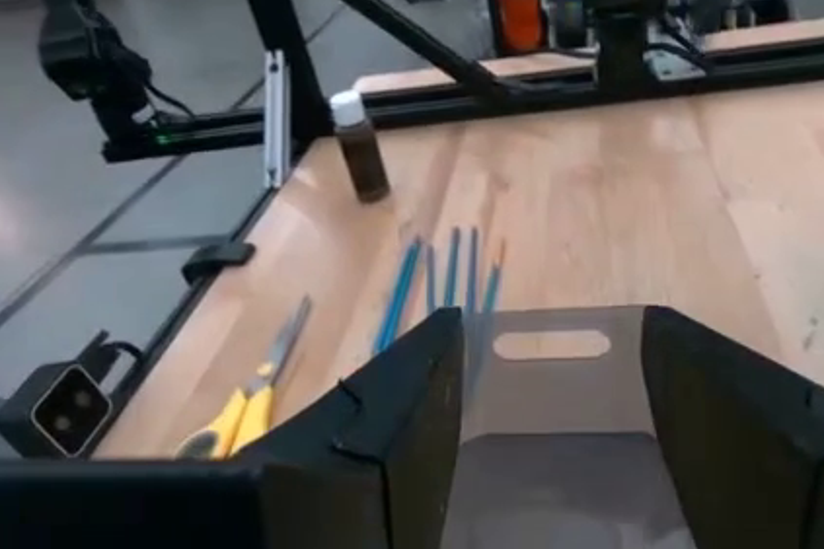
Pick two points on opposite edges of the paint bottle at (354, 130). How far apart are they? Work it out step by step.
Physical size ~ 10.1 cm
Edge pixels: (341, 92), (378, 199)
Size in pixels = sqrt((378 - 341)**2 + (199 - 92)**2) = 113 px
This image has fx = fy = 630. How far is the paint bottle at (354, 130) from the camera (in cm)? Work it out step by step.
Depth = focal length * physical size / size in pixels = 630 * 10.1 / 113 = 56.3 cm
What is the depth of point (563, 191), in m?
0.545
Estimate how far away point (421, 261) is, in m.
0.495
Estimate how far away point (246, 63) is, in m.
3.734
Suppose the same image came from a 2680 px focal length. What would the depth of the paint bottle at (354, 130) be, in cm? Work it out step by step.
Depth = focal length * physical size / size in pixels = 2680 * 10.1 / 113 = 239.5 cm
